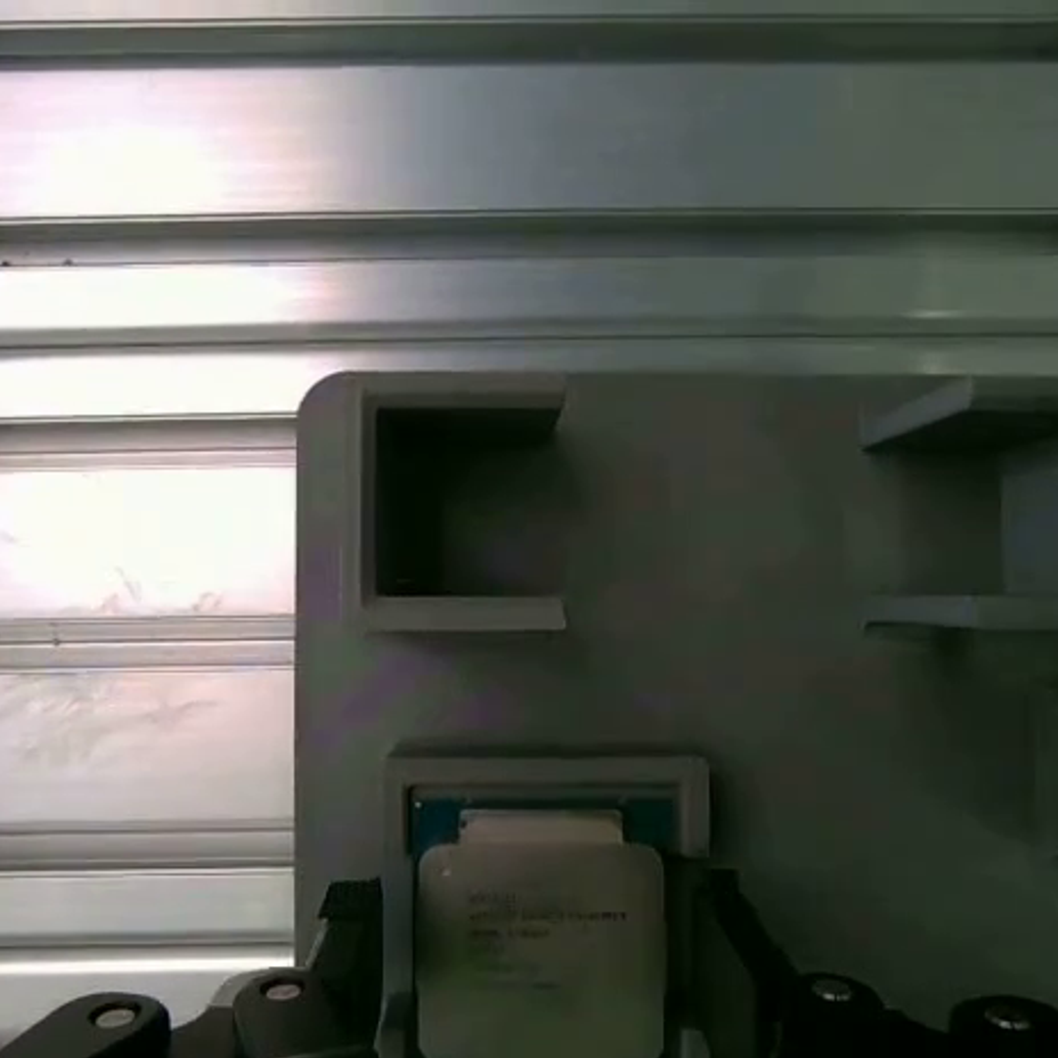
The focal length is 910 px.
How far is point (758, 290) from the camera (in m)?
0.181
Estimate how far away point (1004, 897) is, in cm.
17.1
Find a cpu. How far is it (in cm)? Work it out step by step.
Pixel: (539, 945)
Endpoints: (413, 948), (666, 948)
Span in the image = 666 - 413 = 253 px
Real span ≈ 4.3 cm
Depth = focal length · real span / span in the image = 910 · 4.3 / 253 = 15.5 cm
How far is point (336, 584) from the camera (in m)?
0.171
